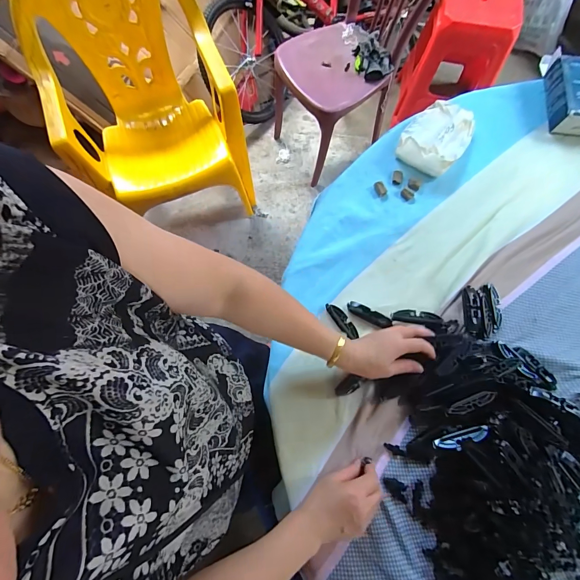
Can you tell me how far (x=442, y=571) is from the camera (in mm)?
445

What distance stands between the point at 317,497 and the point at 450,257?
437mm

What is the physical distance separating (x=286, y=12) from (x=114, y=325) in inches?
94.04

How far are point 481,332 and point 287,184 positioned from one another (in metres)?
1.295

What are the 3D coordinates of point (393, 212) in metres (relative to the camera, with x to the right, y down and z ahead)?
(0.192, -0.144, 0.608)

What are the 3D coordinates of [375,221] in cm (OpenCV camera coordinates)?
(15.6, -12.6, 60.2)

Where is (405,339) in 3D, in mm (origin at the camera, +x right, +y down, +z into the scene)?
(168, 72, 479)

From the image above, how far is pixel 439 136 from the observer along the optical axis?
1.987 feet

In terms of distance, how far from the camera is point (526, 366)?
0.507 m

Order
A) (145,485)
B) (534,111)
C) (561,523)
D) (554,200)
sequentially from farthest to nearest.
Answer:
(534,111) → (554,200) → (561,523) → (145,485)

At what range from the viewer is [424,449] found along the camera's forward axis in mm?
488

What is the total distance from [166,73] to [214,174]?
0.467 m

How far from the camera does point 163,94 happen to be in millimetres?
1290

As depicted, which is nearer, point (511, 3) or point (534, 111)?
point (534, 111)

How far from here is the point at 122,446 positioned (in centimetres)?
23.3

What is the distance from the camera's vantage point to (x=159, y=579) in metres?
0.303

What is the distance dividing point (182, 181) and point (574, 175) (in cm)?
107.3

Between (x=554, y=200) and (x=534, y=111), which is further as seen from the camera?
(x=534, y=111)

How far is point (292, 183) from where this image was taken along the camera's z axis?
1.639m

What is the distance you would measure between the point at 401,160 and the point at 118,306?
575mm

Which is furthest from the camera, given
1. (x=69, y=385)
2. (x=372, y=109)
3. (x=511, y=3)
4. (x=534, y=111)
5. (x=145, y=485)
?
(x=372, y=109)

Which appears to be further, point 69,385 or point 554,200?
point 554,200

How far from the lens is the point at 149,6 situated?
1097mm
